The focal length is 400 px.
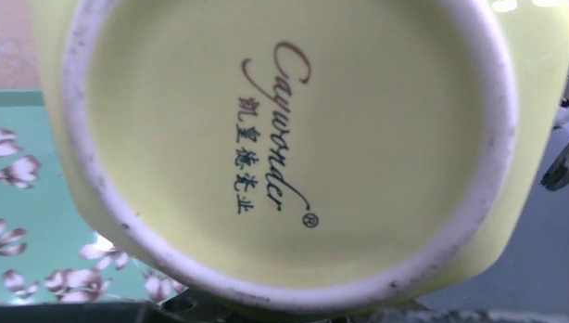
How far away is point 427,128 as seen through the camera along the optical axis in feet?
0.213

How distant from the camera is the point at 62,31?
69mm

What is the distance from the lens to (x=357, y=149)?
0.069 m

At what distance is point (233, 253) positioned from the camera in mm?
74

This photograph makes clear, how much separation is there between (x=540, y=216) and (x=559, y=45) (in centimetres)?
75.4

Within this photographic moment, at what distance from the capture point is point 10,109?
0.415 m

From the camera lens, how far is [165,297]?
0.417 meters

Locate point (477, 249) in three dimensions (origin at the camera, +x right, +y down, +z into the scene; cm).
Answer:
(3.4, 1.6, 6.7)

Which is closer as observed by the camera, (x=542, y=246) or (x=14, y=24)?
(x=14, y=24)

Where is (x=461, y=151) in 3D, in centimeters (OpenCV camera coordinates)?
(3.0, -0.2, 6.4)

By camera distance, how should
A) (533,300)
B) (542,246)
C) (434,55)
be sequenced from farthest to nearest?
(542,246)
(533,300)
(434,55)

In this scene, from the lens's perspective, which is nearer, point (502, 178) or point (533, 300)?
point (502, 178)

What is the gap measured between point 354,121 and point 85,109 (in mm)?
46

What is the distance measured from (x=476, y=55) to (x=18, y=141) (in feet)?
1.479

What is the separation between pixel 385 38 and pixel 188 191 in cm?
4.4

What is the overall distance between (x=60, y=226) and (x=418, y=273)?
1.345 feet

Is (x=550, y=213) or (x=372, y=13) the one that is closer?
(x=372, y=13)

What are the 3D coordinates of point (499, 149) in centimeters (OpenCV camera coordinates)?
(3.5, -0.2, 6.1)

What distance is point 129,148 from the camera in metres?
0.074

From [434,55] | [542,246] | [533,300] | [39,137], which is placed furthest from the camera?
[542,246]

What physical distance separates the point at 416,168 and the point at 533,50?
0.027m

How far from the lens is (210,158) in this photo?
7.4 cm

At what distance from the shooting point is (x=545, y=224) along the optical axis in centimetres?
67.5
